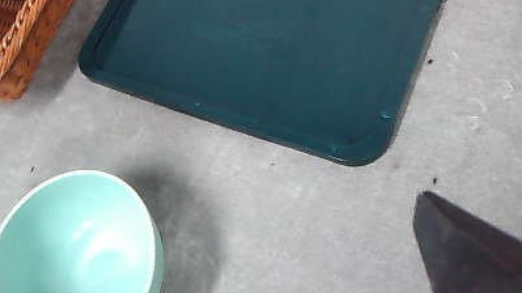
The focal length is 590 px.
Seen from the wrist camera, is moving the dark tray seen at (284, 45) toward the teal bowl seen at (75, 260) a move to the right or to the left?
left
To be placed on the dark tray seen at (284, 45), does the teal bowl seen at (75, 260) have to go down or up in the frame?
up
